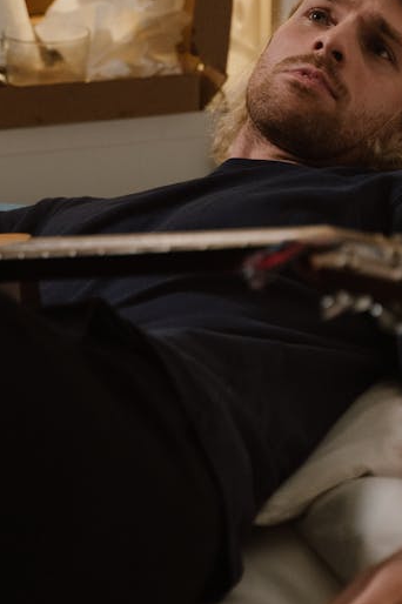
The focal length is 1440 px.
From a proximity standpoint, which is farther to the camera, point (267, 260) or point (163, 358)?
point (163, 358)

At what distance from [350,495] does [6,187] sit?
119cm

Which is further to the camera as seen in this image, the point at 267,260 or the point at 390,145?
the point at 390,145

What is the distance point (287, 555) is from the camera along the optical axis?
4.06 feet

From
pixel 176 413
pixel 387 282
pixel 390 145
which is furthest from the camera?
pixel 390 145

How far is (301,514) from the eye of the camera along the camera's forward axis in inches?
50.0

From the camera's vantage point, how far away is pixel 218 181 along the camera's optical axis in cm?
163

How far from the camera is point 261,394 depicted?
128cm

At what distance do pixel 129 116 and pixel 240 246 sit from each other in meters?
1.32

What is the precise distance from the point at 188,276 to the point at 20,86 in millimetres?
865

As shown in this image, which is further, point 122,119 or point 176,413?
point 122,119

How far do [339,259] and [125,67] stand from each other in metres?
1.40

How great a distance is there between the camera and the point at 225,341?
4.26ft

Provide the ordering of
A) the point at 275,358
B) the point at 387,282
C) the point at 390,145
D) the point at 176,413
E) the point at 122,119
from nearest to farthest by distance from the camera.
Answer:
the point at 387,282 < the point at 176,413 < the point at 275,358 < the point at 390,145 < the point at 122,119

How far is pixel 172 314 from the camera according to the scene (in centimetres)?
140

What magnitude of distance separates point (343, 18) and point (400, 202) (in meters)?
0.38

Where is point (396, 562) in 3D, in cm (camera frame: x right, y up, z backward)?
(14, -19, -107)

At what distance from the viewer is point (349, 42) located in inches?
68.1

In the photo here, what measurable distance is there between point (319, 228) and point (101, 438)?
215mm

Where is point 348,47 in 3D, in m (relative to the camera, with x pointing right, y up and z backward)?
(0.18, 0.31, -1.73)

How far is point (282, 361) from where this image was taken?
132cm

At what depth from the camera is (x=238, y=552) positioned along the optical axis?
114cm

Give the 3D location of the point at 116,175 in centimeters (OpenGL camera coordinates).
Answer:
(-14, 21, -234)
